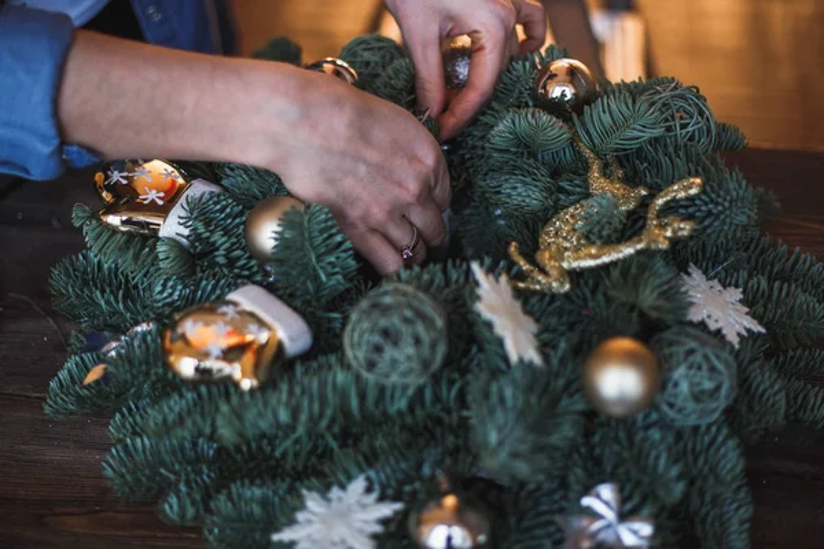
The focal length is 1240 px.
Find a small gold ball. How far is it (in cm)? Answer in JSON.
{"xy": [621, 376], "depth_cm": 60.7}
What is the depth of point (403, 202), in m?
0.755
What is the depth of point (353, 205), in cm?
74.0
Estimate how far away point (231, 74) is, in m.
0.692
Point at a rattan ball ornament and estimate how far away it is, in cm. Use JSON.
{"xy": [396, 335], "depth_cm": 60.2}
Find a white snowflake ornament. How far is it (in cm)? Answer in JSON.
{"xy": [507, 317], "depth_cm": 63.0}
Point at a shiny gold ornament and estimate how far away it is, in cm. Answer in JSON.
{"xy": [589, 254], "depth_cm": 67.8}
